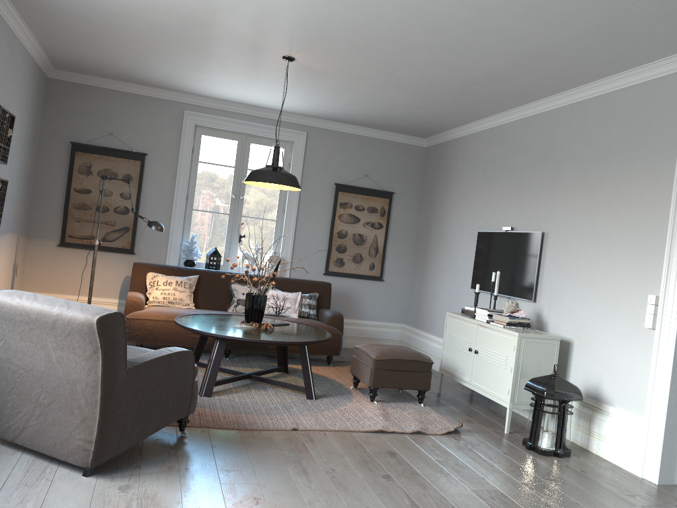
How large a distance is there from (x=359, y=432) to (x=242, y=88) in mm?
3773

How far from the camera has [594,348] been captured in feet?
14.2

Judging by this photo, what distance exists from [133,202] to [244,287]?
164cm

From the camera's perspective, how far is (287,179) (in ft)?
15.5

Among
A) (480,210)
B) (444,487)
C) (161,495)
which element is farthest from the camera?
(480,210)

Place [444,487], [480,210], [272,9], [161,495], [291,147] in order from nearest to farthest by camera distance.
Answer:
[161,495], [444,487], [272,9], [480,210], [291,147]

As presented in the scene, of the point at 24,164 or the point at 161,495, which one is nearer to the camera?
the point at 161,495

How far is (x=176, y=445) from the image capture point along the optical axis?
332 centimetres

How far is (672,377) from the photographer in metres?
3.65

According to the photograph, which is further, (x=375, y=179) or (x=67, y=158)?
(x=375, y=179)

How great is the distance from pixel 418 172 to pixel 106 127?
3.75 metres

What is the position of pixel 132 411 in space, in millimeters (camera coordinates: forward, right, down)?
(2938, -1032, 806)

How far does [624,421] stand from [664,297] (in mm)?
881

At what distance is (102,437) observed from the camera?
110 inches

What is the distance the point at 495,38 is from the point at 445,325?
2589 mm

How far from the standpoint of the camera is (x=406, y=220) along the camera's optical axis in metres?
7.51

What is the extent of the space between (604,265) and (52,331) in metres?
3.67

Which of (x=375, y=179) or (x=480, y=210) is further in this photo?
(x=375, y=179)

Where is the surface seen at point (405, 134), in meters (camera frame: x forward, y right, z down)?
(7.36, 0.84, -1.45)

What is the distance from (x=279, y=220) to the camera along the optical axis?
7.08 meters

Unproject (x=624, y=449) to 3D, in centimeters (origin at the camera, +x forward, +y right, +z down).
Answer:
(390, 190, 133)

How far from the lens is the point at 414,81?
5.10m

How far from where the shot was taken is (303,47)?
4.57 m
